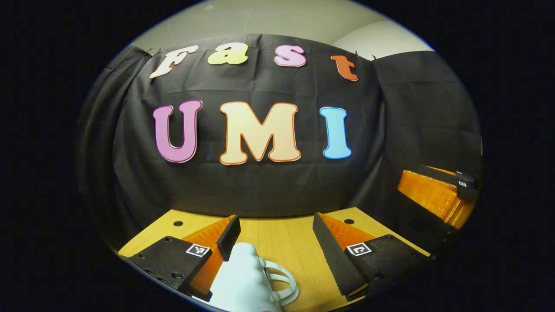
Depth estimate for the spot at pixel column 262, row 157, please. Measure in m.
0.575 metres
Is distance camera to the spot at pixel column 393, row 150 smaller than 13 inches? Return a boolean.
false
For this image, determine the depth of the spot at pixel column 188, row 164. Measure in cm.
53.2 centimetres
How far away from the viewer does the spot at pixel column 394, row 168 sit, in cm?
56.3 centimetres
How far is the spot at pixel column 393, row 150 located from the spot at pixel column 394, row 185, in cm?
22.1 centimetres
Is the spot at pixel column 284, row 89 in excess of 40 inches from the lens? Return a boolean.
false
